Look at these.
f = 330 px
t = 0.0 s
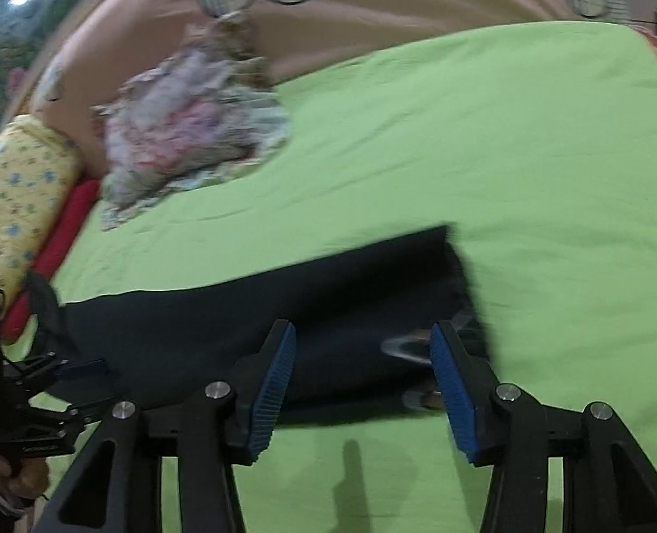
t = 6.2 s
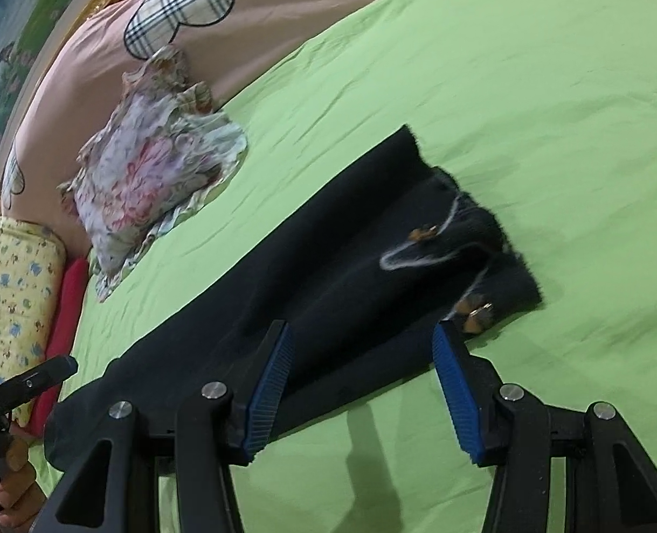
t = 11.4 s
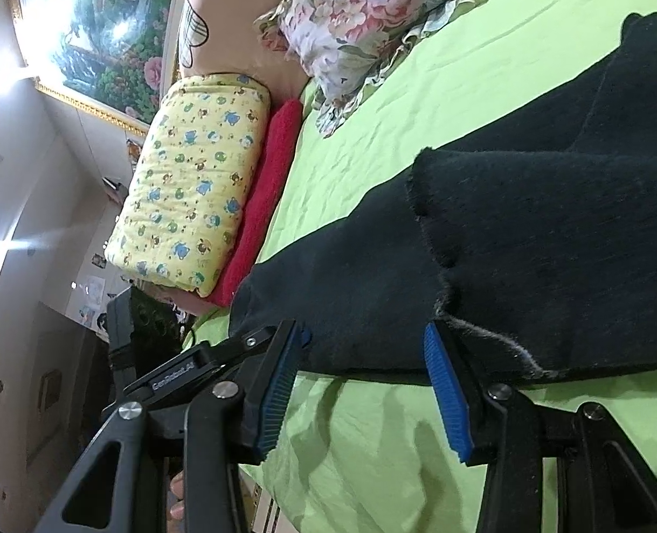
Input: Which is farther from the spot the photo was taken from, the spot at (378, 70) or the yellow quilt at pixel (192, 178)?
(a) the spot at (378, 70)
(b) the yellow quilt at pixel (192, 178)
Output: (b)
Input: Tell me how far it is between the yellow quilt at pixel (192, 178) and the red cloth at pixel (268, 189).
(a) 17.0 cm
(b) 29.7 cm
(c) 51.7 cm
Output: (a)
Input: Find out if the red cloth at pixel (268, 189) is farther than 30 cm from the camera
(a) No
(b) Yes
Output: (b)
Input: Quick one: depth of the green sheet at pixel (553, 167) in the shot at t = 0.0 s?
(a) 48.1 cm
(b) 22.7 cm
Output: (b)
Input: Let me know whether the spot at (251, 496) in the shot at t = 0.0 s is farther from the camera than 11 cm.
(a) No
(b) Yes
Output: (b)
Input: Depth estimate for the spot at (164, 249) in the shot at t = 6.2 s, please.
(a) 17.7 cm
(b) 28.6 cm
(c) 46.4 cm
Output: (c)
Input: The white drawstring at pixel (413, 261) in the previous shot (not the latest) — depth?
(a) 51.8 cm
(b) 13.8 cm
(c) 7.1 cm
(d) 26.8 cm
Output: (b)
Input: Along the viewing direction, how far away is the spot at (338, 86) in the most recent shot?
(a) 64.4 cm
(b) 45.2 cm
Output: (b)
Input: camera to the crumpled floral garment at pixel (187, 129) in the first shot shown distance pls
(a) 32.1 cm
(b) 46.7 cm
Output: (b)
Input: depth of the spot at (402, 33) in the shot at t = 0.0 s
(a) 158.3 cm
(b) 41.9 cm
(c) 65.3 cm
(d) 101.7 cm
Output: (b)
